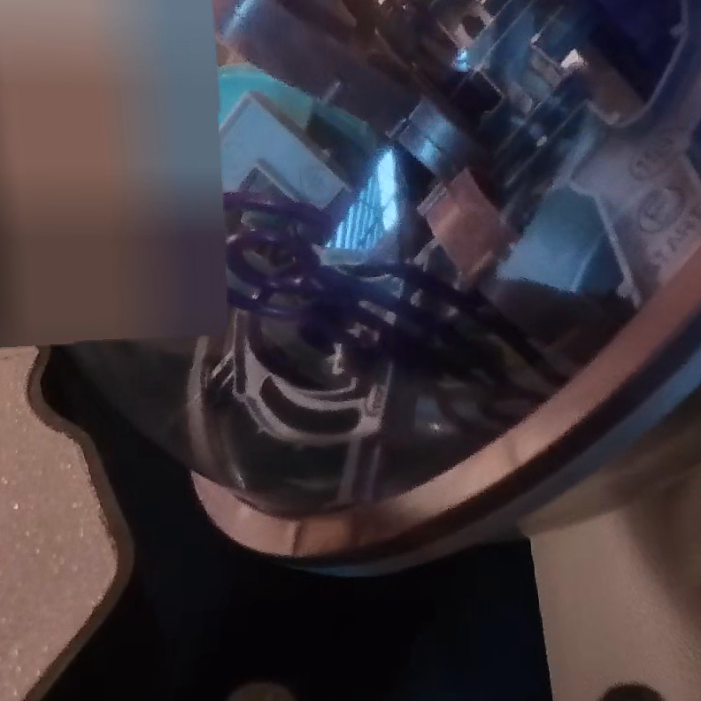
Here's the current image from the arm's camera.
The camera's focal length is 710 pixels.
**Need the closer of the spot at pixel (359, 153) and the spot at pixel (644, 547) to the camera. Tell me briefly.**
The spot at pixel (359, 153) sits closer.

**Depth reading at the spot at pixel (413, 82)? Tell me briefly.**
Looks like 9 cm.

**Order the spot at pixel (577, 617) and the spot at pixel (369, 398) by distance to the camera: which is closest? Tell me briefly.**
Pretty sure it's the spot at pixel (369, 398).

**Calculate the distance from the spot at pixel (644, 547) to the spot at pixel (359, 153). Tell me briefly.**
About 12 cm apart.

